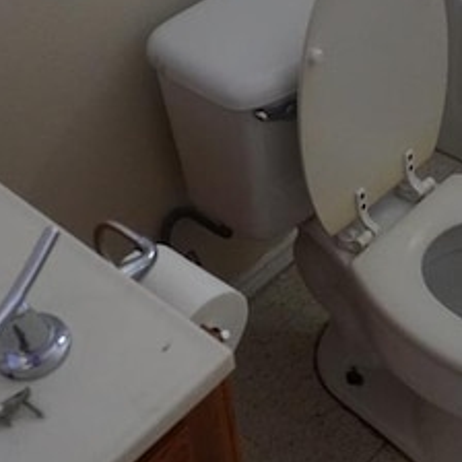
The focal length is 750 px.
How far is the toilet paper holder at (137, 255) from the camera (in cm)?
59.0
